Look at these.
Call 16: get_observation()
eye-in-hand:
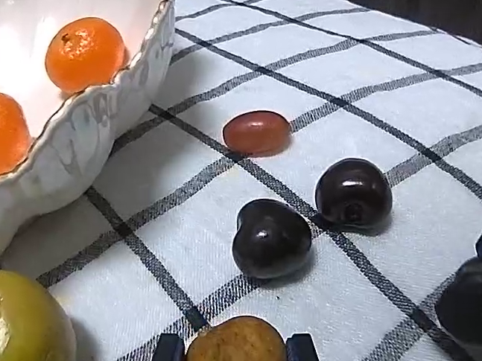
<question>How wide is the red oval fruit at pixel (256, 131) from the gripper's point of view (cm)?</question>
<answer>2.0 centimeters</answer>
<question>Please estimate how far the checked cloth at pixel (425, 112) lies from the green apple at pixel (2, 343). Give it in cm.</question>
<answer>20.0 centimeters</answer>
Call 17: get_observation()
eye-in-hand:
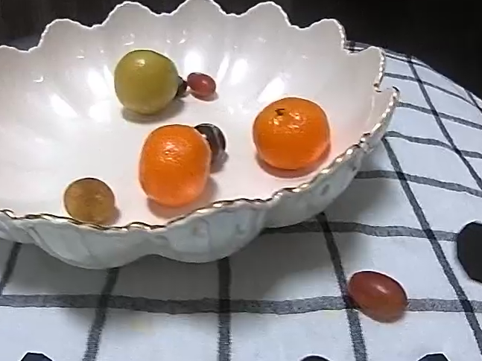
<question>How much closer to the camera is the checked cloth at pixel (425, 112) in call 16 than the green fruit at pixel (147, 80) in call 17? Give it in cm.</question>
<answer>10.0 centimeters</answer>
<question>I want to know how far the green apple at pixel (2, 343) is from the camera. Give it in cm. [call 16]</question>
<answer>11.2 centimeters</answer>
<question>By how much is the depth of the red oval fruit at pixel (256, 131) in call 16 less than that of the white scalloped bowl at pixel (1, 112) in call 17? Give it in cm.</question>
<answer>9.1 centimeters</answer>
